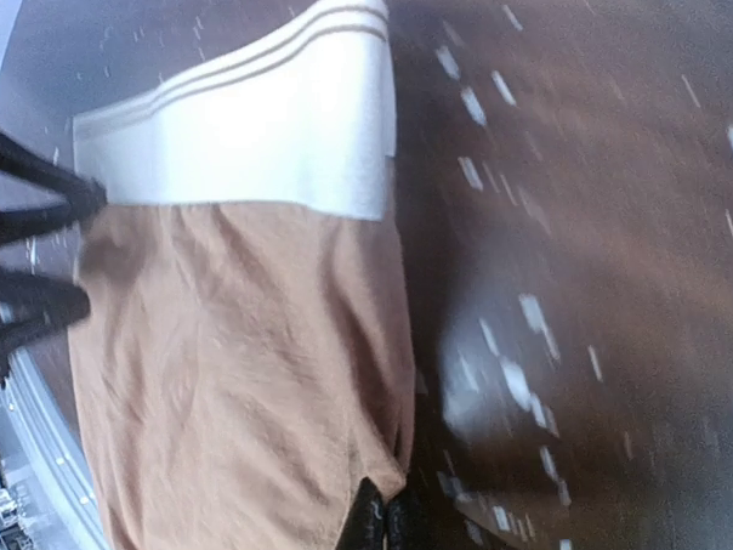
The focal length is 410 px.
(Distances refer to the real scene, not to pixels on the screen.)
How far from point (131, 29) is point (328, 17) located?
12.3 centimetres

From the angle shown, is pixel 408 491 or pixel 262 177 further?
pixel 262 177

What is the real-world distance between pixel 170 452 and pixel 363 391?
0.090 m

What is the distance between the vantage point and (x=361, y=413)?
8.9 centimetres

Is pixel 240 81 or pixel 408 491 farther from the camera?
pixel 240 81

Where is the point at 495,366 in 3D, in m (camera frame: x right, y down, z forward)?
(0.027, 0.019, 0.081)

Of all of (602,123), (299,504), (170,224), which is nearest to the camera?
(602,123)

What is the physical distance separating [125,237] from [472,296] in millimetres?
126

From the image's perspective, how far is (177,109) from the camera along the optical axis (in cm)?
12.1

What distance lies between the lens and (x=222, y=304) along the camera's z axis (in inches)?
4.36

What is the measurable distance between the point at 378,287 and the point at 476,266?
0.069 ft

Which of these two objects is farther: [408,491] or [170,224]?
[170,224]

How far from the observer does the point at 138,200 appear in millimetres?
133

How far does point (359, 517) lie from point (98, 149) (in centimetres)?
17.3

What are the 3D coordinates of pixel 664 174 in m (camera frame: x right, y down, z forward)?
(0.056, -0.019, 0.062)

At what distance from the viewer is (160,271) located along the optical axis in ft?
0.421

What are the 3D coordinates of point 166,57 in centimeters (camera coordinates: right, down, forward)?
(-7.7, -8.2, 12.9)

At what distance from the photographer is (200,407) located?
0.385 ft

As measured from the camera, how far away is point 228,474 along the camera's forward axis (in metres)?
0.110

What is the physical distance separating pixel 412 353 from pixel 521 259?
0.102 ft

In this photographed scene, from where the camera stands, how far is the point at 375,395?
0.089m

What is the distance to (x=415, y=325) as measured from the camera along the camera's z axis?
89mm

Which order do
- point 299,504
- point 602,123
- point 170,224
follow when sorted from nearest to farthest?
point 602,123 < point 299,504 < point 170,224
